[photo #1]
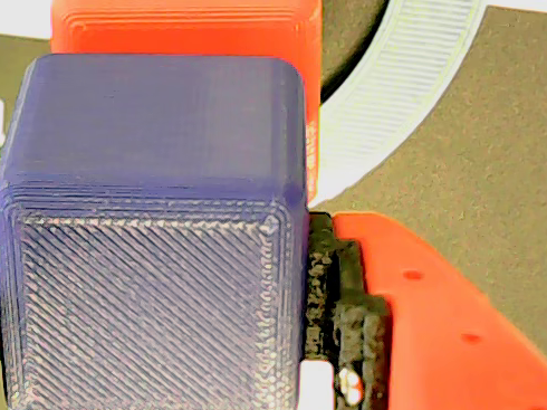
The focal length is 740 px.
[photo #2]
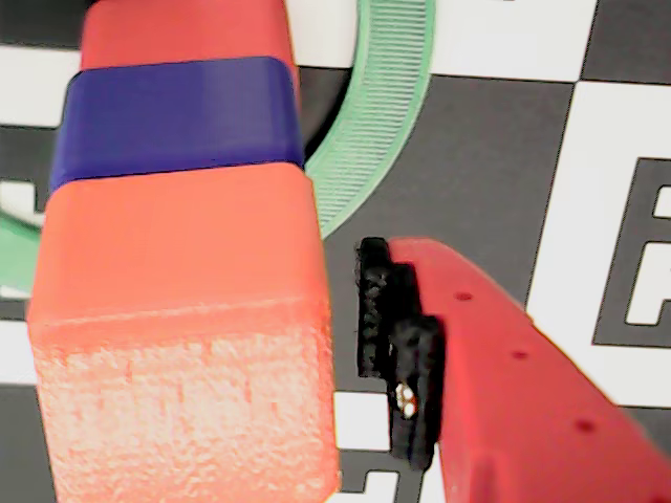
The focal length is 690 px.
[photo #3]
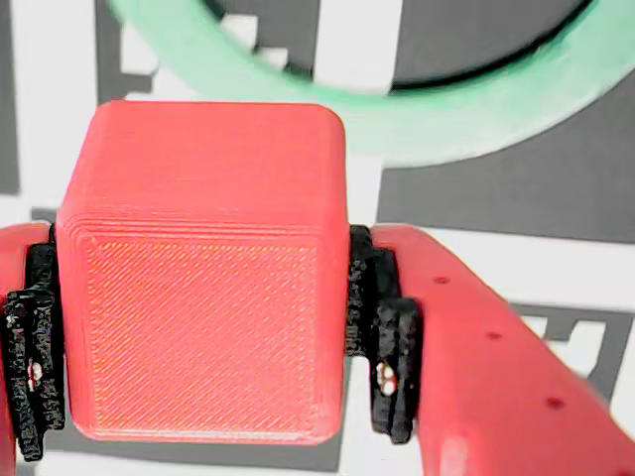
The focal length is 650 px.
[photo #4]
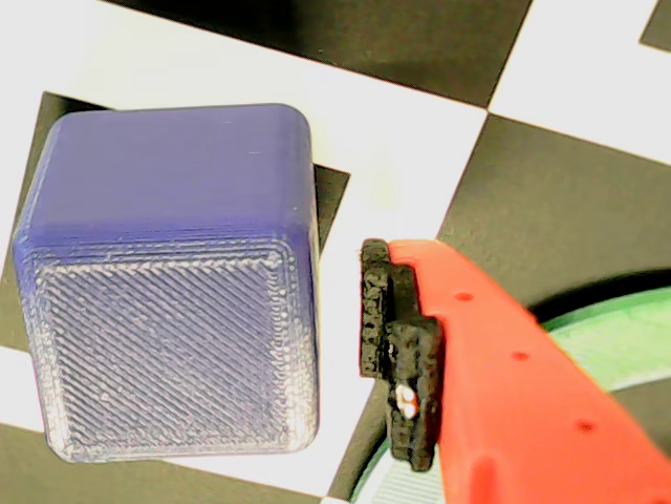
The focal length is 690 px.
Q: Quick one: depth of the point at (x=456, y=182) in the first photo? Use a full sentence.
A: The depth of the point at (x=456, y=182) in the first photo is 97 mm.
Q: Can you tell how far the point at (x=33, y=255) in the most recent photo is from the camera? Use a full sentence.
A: Seen from the camera, the point at (x=33, y=255) in the most recent photo lies at a depth of 63 mm.
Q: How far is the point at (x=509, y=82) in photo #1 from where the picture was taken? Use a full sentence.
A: Along the camera's viewing axis, the point at (x=509, y=82) in photo #1 is 91 mm out.
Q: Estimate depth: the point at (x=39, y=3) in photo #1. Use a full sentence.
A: The image puts the point at (x=39, y=3) in photo #1 at a depth of 88 mm.
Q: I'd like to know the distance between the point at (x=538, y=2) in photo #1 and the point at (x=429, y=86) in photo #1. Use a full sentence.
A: The Euclidean distance from the point at (x=538, y=2) in photo #1 to the point at (x=429, y=86) in photo #1 measures 17 mm.
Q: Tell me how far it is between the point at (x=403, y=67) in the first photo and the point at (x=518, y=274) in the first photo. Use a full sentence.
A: The straight-line distance between the point at (x=403, y=67) in the first photo and the point at (x=518, y=274) in the first photo is 35 mm.
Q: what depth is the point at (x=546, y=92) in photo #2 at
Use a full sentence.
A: The point at (x=546, y=92) in photo #2 sits 143 mm from the camera.
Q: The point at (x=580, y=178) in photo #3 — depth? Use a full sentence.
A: The camera sees the point at (x=580, y=178) in photo #3 at a depth of 113 mm.
